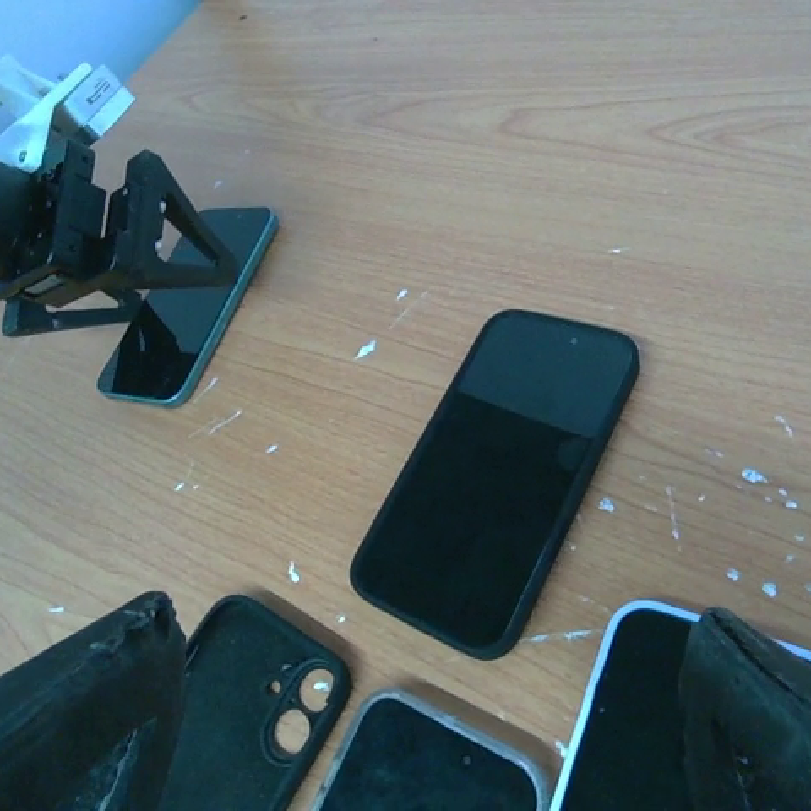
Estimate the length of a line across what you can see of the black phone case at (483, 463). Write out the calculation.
Physical size ~ 7.6 cm
Edge pixels: (423, 433), (577, 510)
Size in pixels = sqrt((577 - 423)**2 + (510 - 433)**2) = 172 px
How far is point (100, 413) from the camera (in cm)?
39.1
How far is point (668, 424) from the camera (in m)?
0.275
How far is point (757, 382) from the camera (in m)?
0.272
